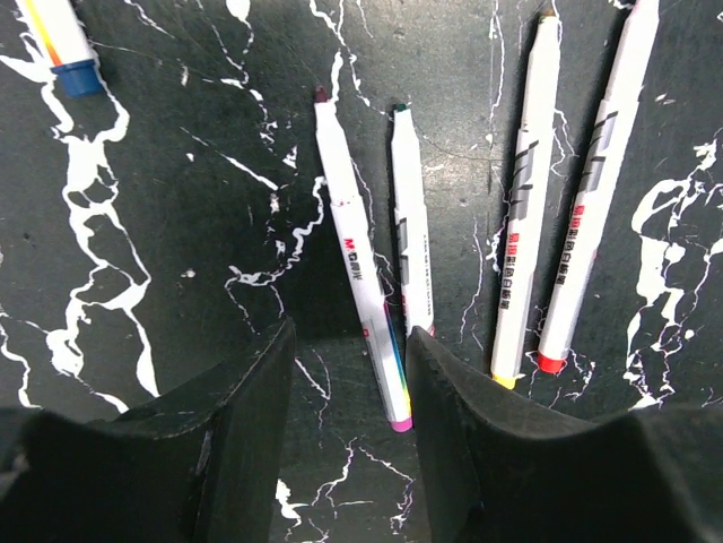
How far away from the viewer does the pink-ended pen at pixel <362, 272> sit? Estimated at 14.5 cm.
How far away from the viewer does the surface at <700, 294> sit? Estimated at 17.3 cm.
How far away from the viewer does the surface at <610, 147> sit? Estimated at 13.3 cm.
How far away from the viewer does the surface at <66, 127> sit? Estimated at 12.3 cm.
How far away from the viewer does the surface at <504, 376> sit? Estimated at 17.1 cm.
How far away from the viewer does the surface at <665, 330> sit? Estimated at 18.0 cm.
